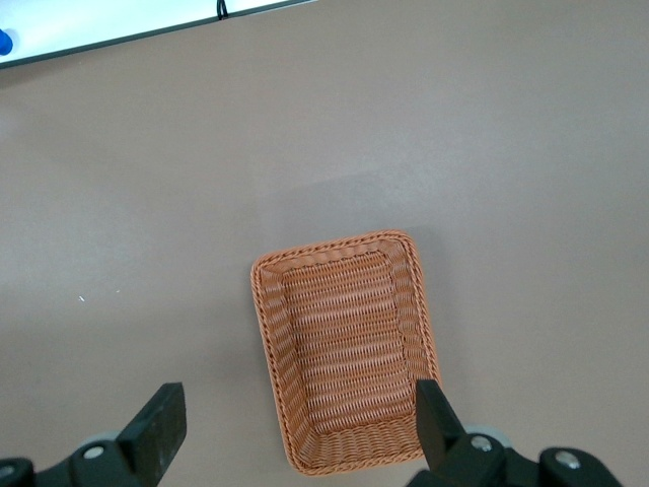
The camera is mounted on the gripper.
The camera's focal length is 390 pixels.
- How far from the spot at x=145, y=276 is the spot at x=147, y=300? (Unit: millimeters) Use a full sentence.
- The distance of the spot at x=147, y=300 from the spot at x=145, y=276 is about 40 millimeters.
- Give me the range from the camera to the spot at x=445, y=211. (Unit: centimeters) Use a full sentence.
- The spot at x=445, y=211 has a depth from the camera of 61.5 centimeters.
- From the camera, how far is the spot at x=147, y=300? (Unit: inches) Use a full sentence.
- The distance from the camera to the spot at x=147, y=300 is 25.3 inches.
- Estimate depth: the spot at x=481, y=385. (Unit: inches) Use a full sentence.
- The spot at x=481, y=385 is at a depth of 24.5 inches.
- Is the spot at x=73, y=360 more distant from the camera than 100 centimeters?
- no
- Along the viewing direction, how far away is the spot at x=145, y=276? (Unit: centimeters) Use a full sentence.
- Relative to the camera, the spot at x=145, y=276 sits at a depth of 64.1 centimeters.
